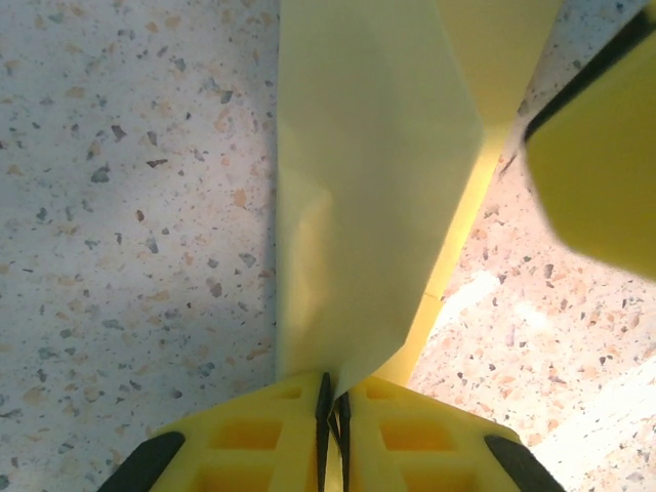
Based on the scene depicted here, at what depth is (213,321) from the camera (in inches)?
3.56

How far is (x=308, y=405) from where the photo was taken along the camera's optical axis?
72 millimetres

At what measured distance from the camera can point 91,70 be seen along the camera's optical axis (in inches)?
3.30

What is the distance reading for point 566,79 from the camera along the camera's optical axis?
0.10 meters

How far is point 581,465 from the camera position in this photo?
105 mm

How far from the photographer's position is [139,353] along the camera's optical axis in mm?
89

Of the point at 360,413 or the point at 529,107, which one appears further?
the point at 529,107

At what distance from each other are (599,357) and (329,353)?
2.82 inches

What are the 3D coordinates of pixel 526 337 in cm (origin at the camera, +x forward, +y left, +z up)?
(10.0, -5.0, -2.3)

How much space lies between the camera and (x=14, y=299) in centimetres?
8.5

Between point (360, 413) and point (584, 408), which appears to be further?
point (584, 408)

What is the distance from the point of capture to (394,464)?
56mm

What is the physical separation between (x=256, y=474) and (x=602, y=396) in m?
0.10

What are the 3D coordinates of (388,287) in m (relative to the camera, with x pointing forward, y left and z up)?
(0.096, -0.015, -0.010)

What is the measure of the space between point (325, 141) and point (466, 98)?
3.7cm

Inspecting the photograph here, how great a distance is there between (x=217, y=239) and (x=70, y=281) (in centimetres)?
3.3

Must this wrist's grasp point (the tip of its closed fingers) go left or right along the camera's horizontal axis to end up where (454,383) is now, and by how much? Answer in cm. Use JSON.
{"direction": "right", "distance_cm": 3.0}

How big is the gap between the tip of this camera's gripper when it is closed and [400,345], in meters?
0.02

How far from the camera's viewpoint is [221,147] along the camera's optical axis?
0.09 meters

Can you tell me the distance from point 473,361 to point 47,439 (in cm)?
10.0

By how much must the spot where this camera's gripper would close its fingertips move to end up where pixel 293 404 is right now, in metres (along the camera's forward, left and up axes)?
(-0.021, 0.008, 0.005)

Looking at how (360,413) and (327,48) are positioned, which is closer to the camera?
(360,413)

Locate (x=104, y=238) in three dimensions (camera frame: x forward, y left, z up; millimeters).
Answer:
(86, 49, 2)

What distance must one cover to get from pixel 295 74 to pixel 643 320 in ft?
0.36
